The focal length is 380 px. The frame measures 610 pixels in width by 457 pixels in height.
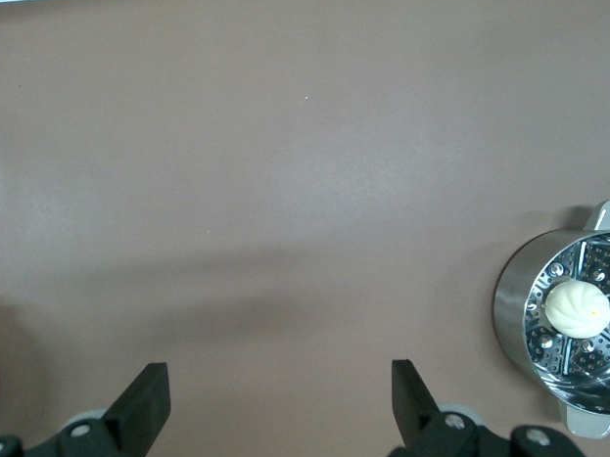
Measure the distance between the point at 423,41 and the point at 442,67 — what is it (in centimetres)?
4.4

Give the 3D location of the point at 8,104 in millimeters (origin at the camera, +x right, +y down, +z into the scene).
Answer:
(-419, -175, 532)

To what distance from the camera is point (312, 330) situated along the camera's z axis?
547 millimetres

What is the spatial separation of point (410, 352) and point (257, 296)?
0.780 ft

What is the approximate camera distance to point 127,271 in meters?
0.54

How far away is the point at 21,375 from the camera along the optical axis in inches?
21.74

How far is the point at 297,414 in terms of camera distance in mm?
554

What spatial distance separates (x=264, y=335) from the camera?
1.798 ft

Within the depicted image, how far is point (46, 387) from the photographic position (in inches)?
21.77

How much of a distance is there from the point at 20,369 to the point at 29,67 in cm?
43.5

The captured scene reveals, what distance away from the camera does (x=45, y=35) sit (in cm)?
52.6

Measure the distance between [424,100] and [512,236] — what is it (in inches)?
9.12

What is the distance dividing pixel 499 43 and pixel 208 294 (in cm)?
54.4

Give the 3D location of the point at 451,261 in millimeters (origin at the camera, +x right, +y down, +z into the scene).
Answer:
(211, 48, 541)

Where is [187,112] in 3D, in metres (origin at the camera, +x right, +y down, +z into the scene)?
(-0.165, -0.164, 0.531)

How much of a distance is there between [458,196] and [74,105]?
1.832ft

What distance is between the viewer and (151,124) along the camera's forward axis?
1.747 feet

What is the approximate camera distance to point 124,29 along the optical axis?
525 mm
